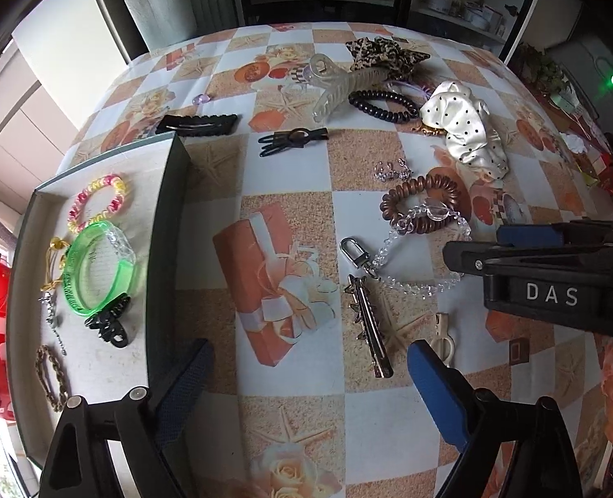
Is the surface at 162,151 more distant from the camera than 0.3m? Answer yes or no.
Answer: No
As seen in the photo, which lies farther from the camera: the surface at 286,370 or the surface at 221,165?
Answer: The surface at 221,165
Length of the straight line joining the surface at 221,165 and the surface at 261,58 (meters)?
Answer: 0.187m
